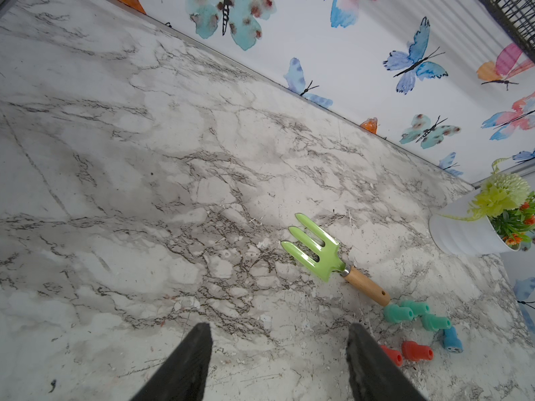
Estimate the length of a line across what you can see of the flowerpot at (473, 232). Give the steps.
Real size ≈ 11.1 cm
Edges: (445, 252), (490, 222)
Size in pixels = √((490 − 445)² + (252 − 222)²) = 54 px
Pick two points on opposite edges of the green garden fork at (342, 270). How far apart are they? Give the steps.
Real size ≈ 19.0 cm
Edges: (288, 227), (385, 305)
Size in pixels = √((385 − 288)² + (305 − 227)²) = 124 px
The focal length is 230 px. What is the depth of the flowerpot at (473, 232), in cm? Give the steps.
Depth = focal length × real size / size in pixels = 230 × 11.1 / 54 = 47.3 cm
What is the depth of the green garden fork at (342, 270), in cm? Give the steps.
Depth = focal length × real size / size in pixels = 230 × 19.0 / 124 = 35.2 cm
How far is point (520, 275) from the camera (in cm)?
67.0
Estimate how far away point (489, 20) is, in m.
0.381
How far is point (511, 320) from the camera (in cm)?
56.3
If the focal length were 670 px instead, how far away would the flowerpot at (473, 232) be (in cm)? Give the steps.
Depth = focal length × real size / size in pixels = 670 × 11.1 / 54 = 137.7 cm
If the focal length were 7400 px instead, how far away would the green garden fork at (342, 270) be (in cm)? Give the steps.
Depth = focal length × real size / size in pixels = 7400 × 19.0 / 124 = 1133.9 cm
